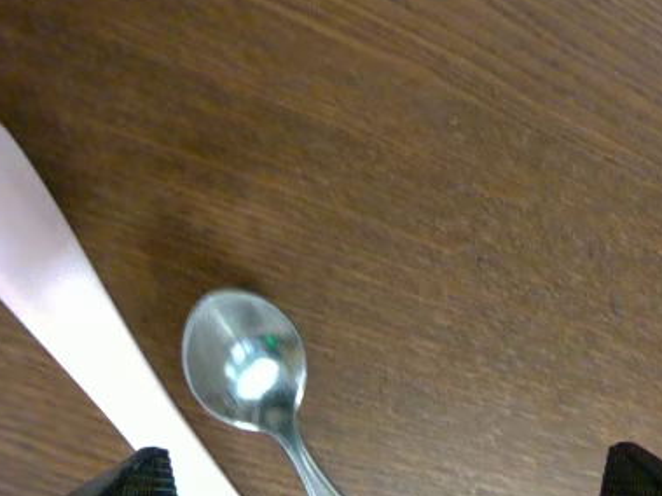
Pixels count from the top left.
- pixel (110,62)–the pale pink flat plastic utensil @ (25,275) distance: 0.053 meters.
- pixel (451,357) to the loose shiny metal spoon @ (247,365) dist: 0.058 meters.
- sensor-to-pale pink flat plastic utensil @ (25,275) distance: 0.132 meters.
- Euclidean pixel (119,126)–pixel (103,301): 0.041 meters.
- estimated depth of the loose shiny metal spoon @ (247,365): 0.136 meters.
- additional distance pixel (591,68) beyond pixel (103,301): 0.041 meters.
